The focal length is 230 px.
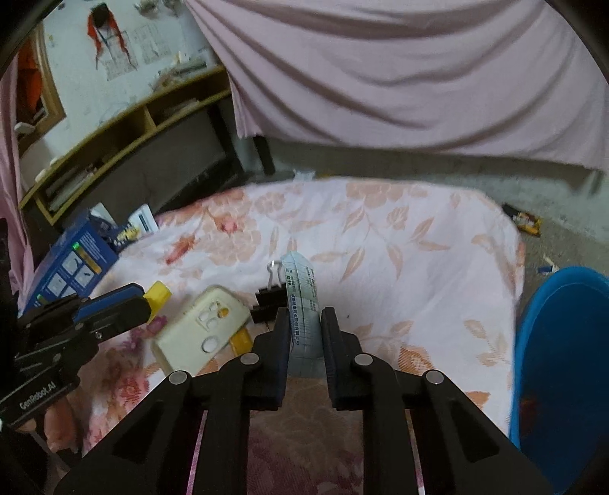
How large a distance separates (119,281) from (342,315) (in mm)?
239

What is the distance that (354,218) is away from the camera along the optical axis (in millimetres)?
188

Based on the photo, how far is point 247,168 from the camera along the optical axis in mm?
1410

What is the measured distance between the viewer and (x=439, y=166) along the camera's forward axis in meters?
0.823

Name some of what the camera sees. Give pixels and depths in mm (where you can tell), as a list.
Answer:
- blue bin (567, 350)
- black binder clip (266, 304): 154 mm
- flat grey-blue printed packet (303, 304): 120 mm
- yellow strip (240, 340): 139 mm
- cream phone case (202, 331): 148 mm

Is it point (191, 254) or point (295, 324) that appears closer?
point (295, 324)

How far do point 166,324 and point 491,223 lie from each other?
28.1cm

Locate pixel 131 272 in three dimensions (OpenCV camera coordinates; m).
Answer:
(-0.189, 0.020, 0.209)

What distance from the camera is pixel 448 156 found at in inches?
30.11

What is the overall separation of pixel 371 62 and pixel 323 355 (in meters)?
0.898

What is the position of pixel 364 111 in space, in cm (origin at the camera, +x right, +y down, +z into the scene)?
(23.2, -52.4, 72.9)

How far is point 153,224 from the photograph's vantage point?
28.4cm

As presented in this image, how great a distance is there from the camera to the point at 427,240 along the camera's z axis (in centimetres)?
15.2

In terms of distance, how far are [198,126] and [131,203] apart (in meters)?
0.584

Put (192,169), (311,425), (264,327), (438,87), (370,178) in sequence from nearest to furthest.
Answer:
(311,425) < (264,327) < (438,87) < (370,178) < (192,169)

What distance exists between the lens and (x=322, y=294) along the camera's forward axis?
158 mm

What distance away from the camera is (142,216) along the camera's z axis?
269mm

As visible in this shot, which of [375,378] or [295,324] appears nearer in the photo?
[375,378]
